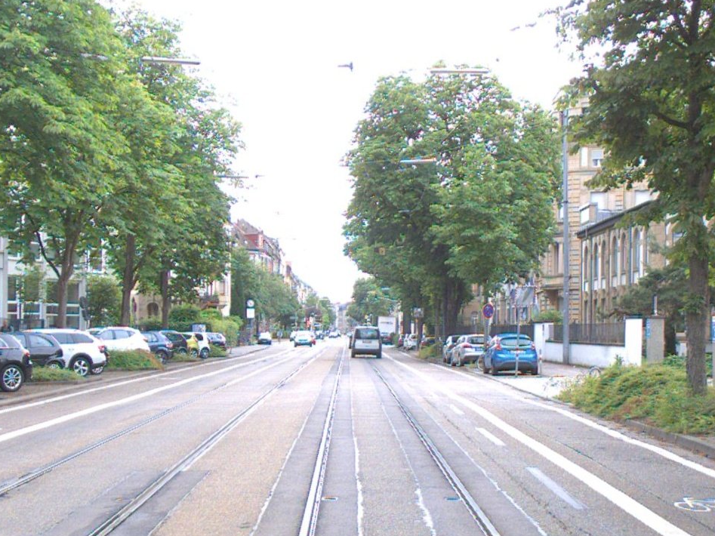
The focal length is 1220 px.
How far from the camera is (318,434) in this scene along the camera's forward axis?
18238 mm

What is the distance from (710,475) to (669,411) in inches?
238

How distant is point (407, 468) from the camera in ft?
45.2

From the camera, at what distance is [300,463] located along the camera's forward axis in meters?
14.3

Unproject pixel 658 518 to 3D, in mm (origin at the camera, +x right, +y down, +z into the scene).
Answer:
(2608, 2062, 10426)

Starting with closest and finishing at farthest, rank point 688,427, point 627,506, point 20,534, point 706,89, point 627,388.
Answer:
1. point 20,534
2. point 627,506
3. point 688,427
4. point 706,89
5. point 627,388

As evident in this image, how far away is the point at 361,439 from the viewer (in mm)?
17364

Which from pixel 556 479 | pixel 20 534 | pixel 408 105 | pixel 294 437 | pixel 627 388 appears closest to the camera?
pixel 20 534

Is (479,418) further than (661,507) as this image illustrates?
Yes

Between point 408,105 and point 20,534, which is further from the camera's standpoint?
point 408,105

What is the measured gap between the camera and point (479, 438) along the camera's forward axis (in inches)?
703

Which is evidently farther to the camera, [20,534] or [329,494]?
[329,494]

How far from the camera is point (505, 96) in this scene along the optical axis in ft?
232

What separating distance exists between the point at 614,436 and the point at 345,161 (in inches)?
1962

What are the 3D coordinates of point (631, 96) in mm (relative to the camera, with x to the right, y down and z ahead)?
(4803, -2862, 21474)

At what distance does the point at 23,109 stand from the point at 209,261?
4595 centimetres

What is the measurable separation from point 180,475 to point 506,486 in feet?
11.6

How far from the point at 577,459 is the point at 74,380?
840 inches

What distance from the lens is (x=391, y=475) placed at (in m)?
12.9

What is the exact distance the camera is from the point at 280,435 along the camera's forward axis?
709 inches

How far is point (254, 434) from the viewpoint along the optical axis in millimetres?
18009

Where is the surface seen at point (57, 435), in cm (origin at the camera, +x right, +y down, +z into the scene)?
(-446, 237, 1806)

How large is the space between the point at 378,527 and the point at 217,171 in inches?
1926
